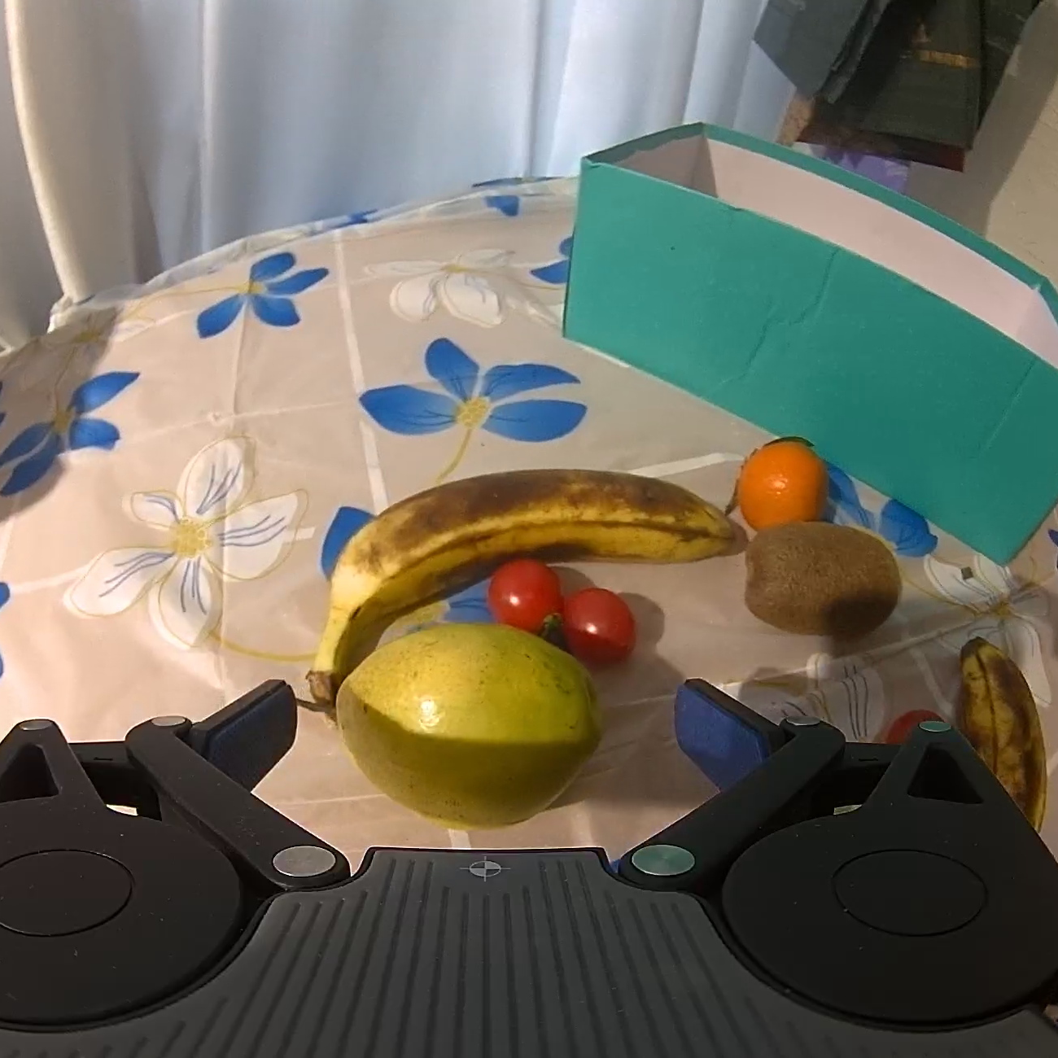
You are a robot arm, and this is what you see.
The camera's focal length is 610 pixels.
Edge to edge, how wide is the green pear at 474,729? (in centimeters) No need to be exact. 6 centimeters
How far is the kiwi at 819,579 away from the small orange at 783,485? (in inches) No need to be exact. 2 inches
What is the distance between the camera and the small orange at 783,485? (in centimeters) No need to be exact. 22 centimeters
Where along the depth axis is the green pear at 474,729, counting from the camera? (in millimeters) 140 millimeters
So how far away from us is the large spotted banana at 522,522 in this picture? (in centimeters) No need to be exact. 22 centimeters
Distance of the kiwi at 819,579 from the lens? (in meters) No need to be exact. 0.20 meters
